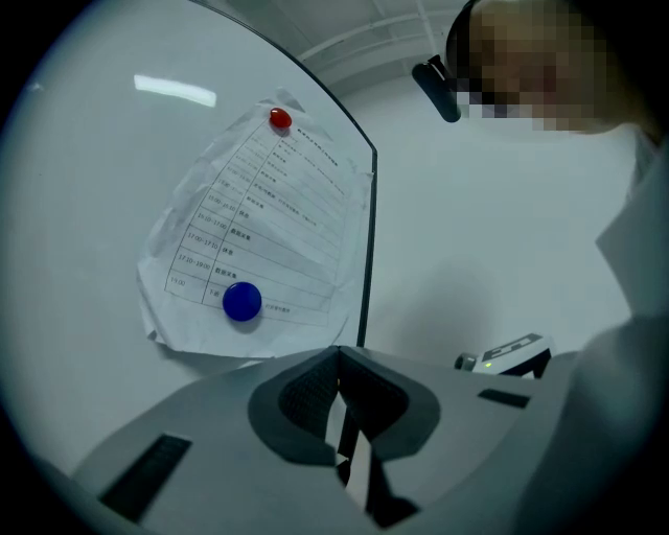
Is point x=414, y=147 more in the foreground than point x=313, y=219? Return a boolean. false
Point x=410, y=240 — depth? Roughly 17.0 in from the viewpoint.
Is point x=292, y=319 farther from the camera than point x=388, y=227? Return a boolean. false
In this picture, how far from the camera is point x=309, y=410? About 2.7 in from the camera.
